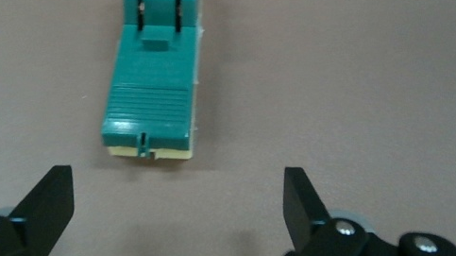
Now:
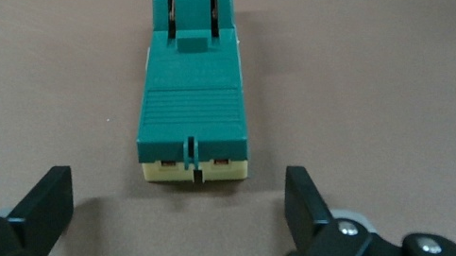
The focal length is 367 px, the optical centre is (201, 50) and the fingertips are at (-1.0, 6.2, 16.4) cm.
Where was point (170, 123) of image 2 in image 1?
[129, 118]
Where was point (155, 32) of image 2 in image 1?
[125, 25]
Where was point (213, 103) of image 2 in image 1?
[166, 103]
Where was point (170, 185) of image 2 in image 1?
[129, 160]
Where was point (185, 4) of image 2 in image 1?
[153, 3]
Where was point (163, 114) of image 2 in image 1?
[124, 110]
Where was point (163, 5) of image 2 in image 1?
[133, 2]
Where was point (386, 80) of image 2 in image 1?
[332, 75]
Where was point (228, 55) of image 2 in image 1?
[185, 55]
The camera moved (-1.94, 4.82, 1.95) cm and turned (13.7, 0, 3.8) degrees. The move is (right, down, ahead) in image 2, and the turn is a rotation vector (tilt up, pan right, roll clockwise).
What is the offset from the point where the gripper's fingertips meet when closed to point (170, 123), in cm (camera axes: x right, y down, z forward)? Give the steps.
Same point in image 1: (129, 118)
Lens distortion: small
Corrected for the turn = (129, 118) rotated by (-13.7, 0, -3.8) degrees = (131, 220)
Parallax in y = 220 − 123 = 97 px
Pixels from centre = 220 − 50 = 170 px
Depth = (focal length × move down − pixels from centre × move ahead) / parallax = (367 × 4.82 − 170 × 1.95) / 97 = (1768.94 − 331.5) / 97 = 1437.44 / 97 = 14.8 cm
Right of the camera = (x − centre x) × depth / focal length = (170 − 201) × 14.8 / 367 = -1.3 cm
Down from the camera = (y − centre y) × depth / focal length = (123 − 50) × 14.8 / 367 = 2.9 cm
From the fingertips = (right, down, depth) − fingertips = (-1.3, 2.9, 14.8) − (-1.0, 6.2, 16.4) = (-0.3, -3.3, -1.6) cm
Between the fingers? no
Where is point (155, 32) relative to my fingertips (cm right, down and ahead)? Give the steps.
Same point in image 1: (125, 25)
Lens distortion: small
Corrected for the turn = (125, 25) rotated by (-13.7, 0, -3.8) degrees = (125, 119)
Parallax in y = 119 − 32 = 87 px
Pixels from centre = 119 − 50 = 69 px
Depth = (focal length × move down − pixels from centre × move ahead) / parallax = (367 × 4.82 − 69 × 1.95) / 87 = (1768.94 − 134.55) / 87 = 1634.39 / 87 = 18.8 cm
Right of the camera = (x − centre x) × depth / focal length = (155 − 201) × 18.8 / 367 = -2.4 cm
Down from the camera = (y − centre y) × depth / focal length = (32 − 50) × 18.8 / 367 = -0.9 cm
From the fingertips = (right, down, depth) − fingertips = (-2.4, -0.9, 18.8) − (-1.0, 6.2, 16.4) = (-1.4, -7.1, 2.4) cm
Between the fingers? no
